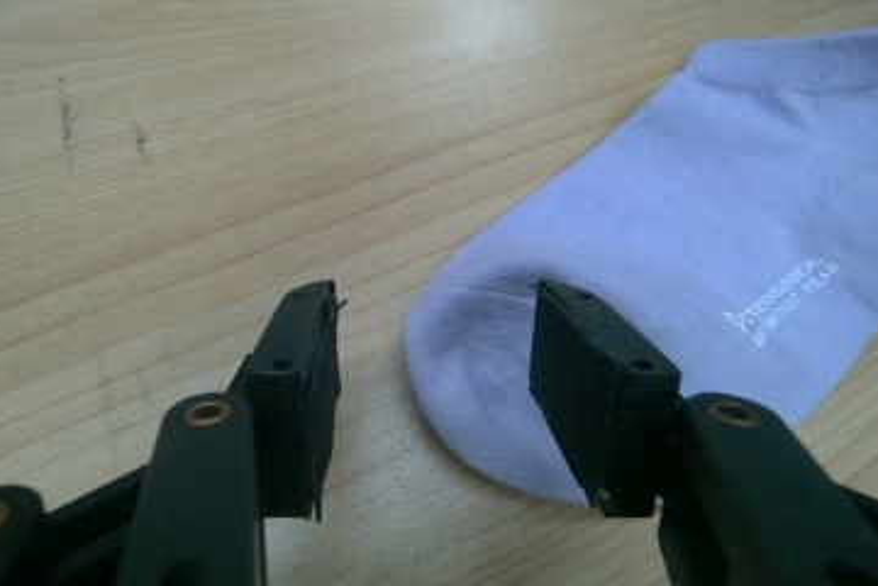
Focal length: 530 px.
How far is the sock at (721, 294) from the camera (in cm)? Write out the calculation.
Actual size ~ 8.4 cm
Opposite edges: (597, 147), (816, 407)
Size in pixels = sqrt((816 - 597)**2 + (407 - 147)**2) = 340 px
Depth = focal length * actual size / size in pixels = 530 * 8.4 / 340 = 13.1 cm
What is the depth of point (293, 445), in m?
0.072
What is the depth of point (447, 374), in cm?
11.5
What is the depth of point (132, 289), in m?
0.135
